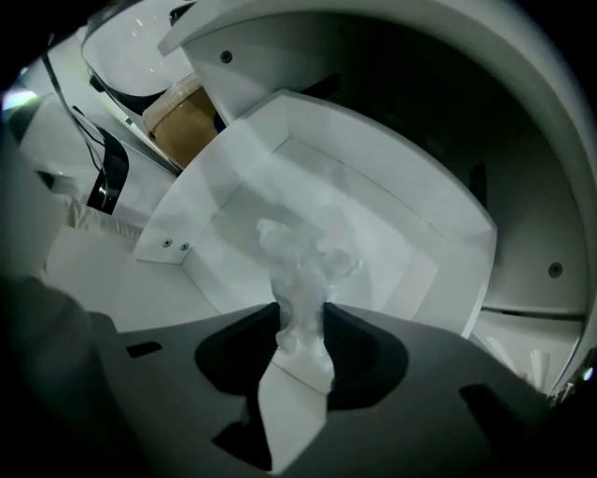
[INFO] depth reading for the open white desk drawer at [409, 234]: 6.7 inches
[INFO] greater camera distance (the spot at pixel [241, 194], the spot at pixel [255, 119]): The spot at pixel [241, 194]
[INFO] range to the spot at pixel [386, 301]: 6.2 inches
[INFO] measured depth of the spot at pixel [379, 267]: 6.6 inches
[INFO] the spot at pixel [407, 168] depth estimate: 5.2 inches
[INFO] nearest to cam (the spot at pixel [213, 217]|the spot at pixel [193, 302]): The spot at pixel [193, 302]
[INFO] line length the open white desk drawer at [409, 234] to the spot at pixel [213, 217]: 11.7 inches
